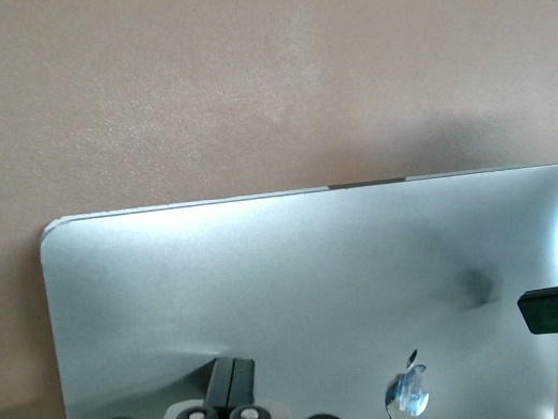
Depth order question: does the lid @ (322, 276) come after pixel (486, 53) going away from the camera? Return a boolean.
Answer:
false
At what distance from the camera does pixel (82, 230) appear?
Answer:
approximately 5.7 in
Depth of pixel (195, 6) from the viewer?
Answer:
approximately 6.7 in
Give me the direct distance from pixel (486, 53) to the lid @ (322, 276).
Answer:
approximately 7.3 in
